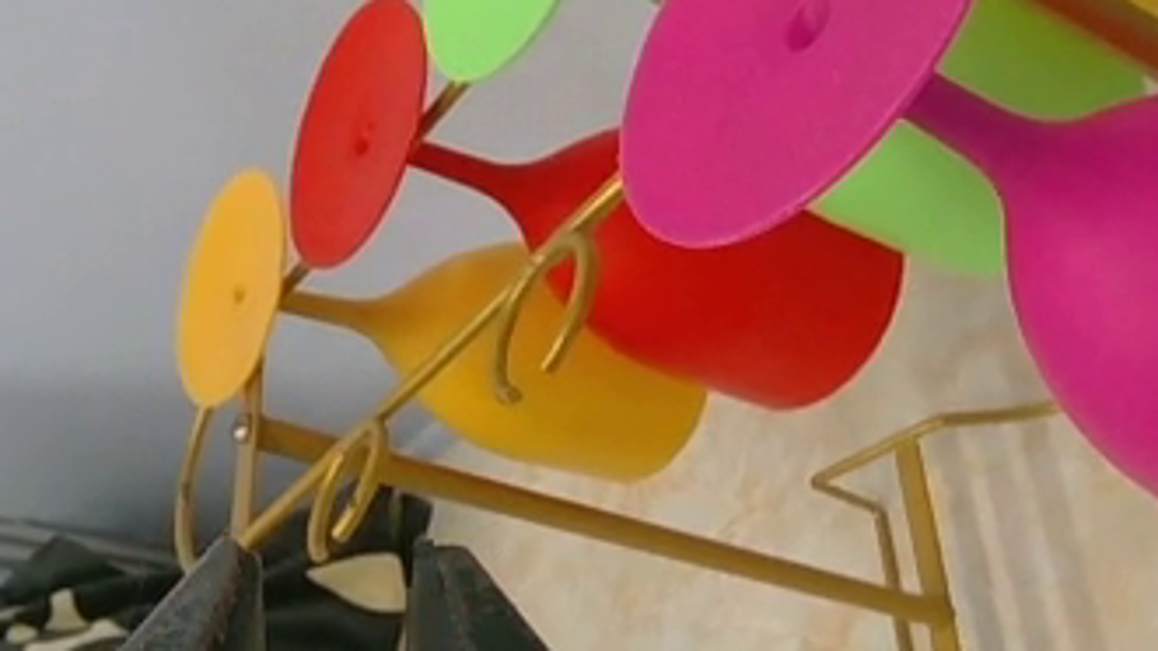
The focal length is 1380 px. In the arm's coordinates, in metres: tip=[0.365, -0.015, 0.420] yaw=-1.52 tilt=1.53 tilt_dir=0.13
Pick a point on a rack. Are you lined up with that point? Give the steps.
Rack: at (589, 526)
Spot straight below the gripper: right of the picture
Gap right in the picture ≈ -0.194 m
Gap up in the picture ≈ 0.145 m
Picture right, in the arm's axes = (cos(yaw), sin(yaw)) = (cos(-1.52), sin(-1.52)) = (0.051, -0.999)
Picture up, in the arm's axes = (-sin(yaw), cos(yaw)) = (0.999, 0.051)
Move = gap right × picture right + gap up × picture up = -0.194 × (0.051, -0.999) + 0.145 × (0.999, 0.051) = (0.135, 0.201) m
Target = tip + move = (0.365, -0.015) + (0.135, 0.201) = (0.500, 0.186) m
Length of the move = √(0.135² + 0.201²) = 0.242 m
Lined up (within 0.02 m)? 0.242 ≥ 0.02, so no
